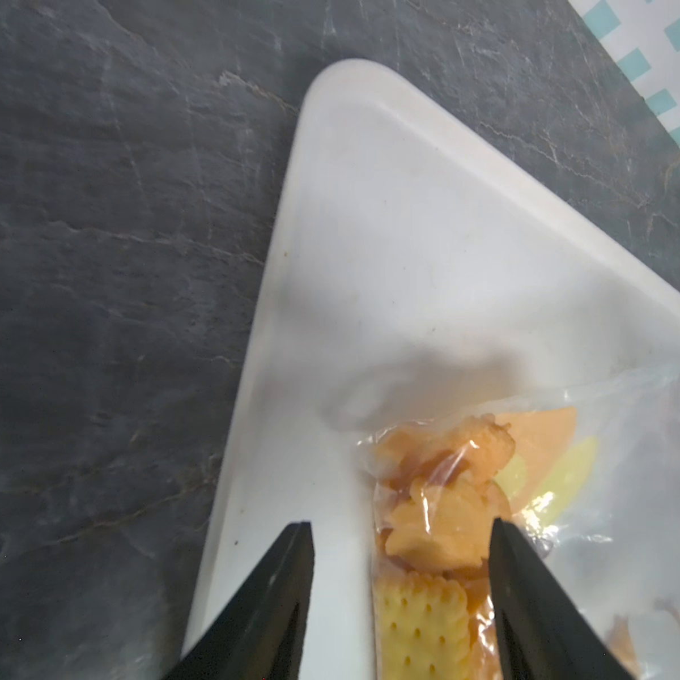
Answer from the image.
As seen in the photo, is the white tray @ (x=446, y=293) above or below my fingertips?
Above.

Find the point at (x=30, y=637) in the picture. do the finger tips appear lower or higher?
Higher.

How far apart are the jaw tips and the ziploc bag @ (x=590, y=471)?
17.5 centimeters.

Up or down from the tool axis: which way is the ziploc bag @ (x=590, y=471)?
Down.

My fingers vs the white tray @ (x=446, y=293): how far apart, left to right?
Right: 2.2 centimeters.

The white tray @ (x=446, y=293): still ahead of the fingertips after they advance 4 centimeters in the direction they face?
Yep.

